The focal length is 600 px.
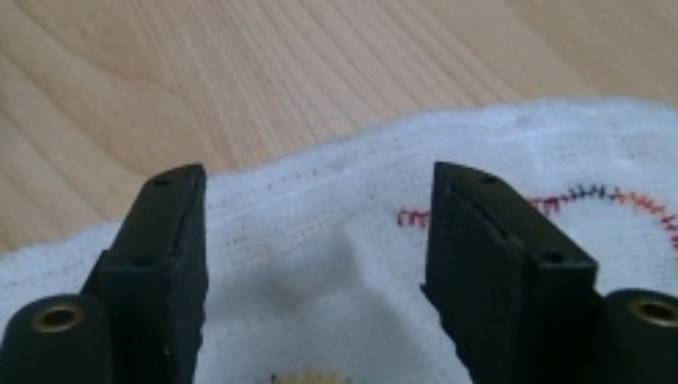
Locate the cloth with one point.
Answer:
(536,160)

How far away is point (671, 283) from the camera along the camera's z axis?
14.8 cm

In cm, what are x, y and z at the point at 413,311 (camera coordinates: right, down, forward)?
(1.6, 2.6, 13.5)

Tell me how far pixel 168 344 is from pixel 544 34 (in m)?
0.148

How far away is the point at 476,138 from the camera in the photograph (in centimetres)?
15.7

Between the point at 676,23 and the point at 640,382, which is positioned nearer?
the point at 640,382

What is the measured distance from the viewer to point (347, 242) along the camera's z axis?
14.0 centimetres

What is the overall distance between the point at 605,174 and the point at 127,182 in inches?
4.67

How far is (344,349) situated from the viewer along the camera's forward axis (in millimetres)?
130

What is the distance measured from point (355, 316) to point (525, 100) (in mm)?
77

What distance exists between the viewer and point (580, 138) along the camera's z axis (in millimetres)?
162

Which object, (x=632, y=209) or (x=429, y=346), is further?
(x=632, y=209)

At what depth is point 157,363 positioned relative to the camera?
68 millimetres

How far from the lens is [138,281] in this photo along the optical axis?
66 millimetres

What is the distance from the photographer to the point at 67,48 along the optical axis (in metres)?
0.152

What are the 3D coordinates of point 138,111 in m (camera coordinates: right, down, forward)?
(-0.051, -0.021, 0.147)

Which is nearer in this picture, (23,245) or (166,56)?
(23,245)

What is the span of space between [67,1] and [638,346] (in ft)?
0.518
